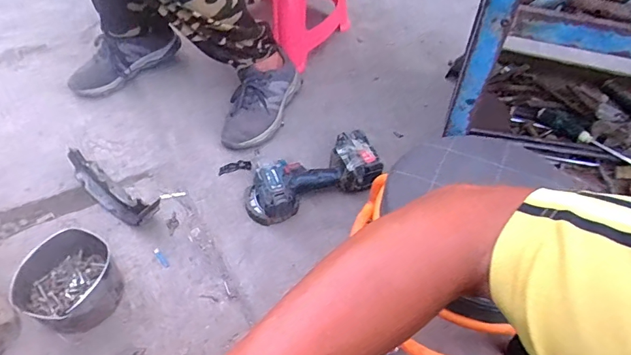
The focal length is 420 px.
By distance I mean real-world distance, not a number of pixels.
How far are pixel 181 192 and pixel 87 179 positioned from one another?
6.58 inches

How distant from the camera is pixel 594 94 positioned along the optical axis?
2.964 ft

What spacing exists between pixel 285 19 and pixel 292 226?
50.4 cm

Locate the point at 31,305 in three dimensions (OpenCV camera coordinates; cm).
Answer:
(-42.0, 19.0, 62.5)

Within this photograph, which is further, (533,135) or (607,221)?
(533,135)

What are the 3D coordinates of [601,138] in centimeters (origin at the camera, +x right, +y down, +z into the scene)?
(56.0, -7.6, 82.7)

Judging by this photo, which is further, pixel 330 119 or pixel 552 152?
pixel 330 119

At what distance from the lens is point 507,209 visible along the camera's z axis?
28.4 cm

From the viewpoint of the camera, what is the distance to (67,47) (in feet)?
3.408

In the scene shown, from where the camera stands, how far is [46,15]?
1.122 meters

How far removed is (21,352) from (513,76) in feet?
3.453

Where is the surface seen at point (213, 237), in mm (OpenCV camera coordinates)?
(-187, 110, 781)

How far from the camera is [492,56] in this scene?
1.890 feet

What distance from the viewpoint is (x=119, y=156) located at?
0.885 metres

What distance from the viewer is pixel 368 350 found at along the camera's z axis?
0.251m

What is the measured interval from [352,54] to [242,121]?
403 mm

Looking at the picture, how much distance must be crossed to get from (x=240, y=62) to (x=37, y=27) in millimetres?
627

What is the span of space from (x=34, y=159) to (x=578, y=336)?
988 millimetres

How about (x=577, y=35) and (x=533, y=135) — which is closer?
(x=577, y=35)

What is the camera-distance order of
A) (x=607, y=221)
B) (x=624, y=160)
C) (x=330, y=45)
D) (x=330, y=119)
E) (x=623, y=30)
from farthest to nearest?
(x=330, y=45)
(x=330, y=119)
(x=624, y=160)
(x=623, y=30)
(x=607, y=221)

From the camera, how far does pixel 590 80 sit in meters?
0.927

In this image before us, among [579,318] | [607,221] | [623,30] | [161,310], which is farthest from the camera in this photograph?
[161,310]

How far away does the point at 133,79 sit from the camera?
0.982 m
